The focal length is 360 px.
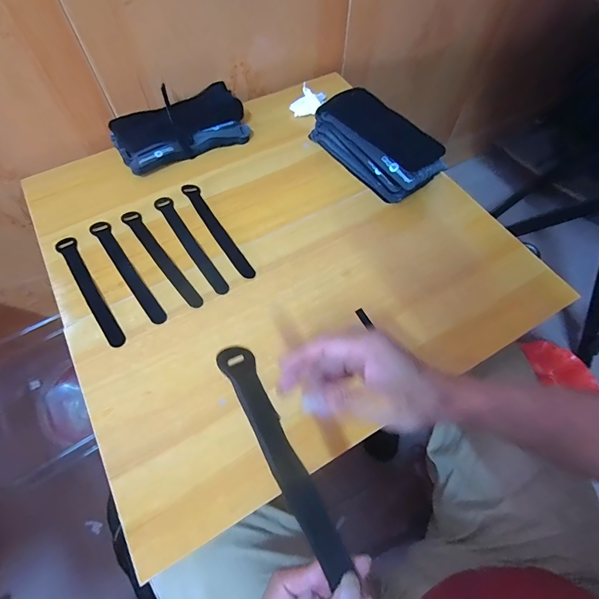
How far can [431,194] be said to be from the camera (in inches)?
22.01

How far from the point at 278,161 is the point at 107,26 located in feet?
0.955

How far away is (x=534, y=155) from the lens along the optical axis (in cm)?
123.3

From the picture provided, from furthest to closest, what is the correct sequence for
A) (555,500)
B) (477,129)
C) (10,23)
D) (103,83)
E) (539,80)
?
1. (477,129)
2. (539,80)
3. (103,83)
4. (10,23)
5. (555,500)

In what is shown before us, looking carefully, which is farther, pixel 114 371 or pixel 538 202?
pixel 538 202

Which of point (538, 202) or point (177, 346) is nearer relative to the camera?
point (177, 346)

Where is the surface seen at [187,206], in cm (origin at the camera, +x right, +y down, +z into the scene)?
(-16.8, -13.9, 53.6)

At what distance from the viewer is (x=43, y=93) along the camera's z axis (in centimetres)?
53.0

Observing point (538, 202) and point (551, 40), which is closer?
point (551, 40)

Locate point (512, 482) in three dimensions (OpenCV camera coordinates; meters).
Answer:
(0.257, 0.221, 0.432)

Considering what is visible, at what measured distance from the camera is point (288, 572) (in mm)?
254

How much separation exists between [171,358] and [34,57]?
46.1cm

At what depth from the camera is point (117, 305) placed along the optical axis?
18.32 inches

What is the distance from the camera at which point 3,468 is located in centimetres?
70.5

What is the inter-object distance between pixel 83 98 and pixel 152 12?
16.5 cm

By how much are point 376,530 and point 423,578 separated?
1.254 feet

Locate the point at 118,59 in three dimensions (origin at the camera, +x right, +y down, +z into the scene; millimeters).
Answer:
(-267, -354, 528)

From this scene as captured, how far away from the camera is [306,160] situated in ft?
1.972

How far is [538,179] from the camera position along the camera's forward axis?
124.9 cm

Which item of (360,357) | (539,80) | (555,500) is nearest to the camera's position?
(360,357)

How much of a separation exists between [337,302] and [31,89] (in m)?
0.541

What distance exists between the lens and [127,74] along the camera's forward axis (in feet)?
1.791

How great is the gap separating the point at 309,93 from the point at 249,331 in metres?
0.453
